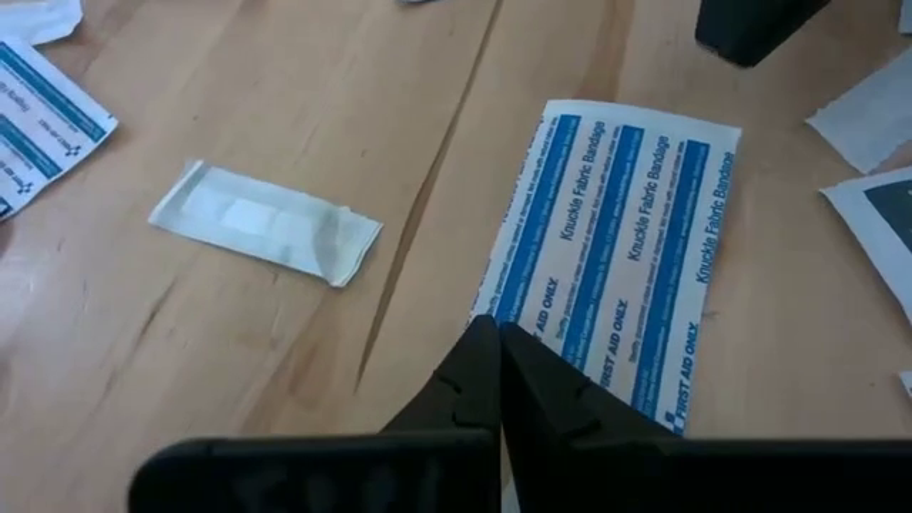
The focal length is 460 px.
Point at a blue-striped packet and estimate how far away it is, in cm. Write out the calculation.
Position in the image: (617, 257)
Edge pixels: (495, 237), (709, 280)
Span in pixels = √((709 − 495)² + (280 − 237)²) = 218 px
Real span ≈ 5.5 cm
Depth = focal length × real span / span in pixels = 460 × 5.5 / 218 = 11.6 cm
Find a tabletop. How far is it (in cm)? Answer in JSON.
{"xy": [285, 355], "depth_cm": 11.1}
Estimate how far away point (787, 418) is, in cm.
10.4
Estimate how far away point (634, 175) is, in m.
0.128
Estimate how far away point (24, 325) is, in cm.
11.5
